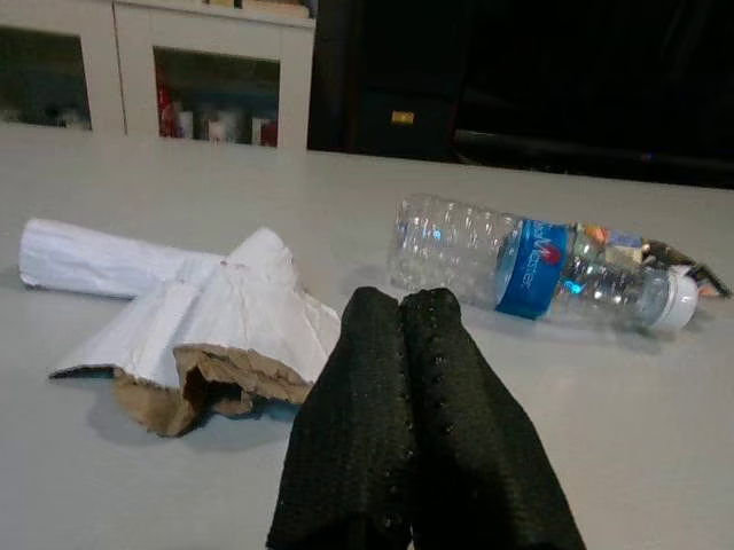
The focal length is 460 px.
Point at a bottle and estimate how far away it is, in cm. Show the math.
Pixel: (510, 264)
Edges: (393, 238), (696, 302)
Size in pixels = sqrt((696 - 393)^2 + (302 - 238)^2) = 310 px
Real size: about 15.2 cm
Distance from the camera = focal length * real size / size in pixels = 460 * 15.2 / 310 = 22.6 cm
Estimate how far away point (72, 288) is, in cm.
20.4
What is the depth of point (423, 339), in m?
0.077
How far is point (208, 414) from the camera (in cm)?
14.7
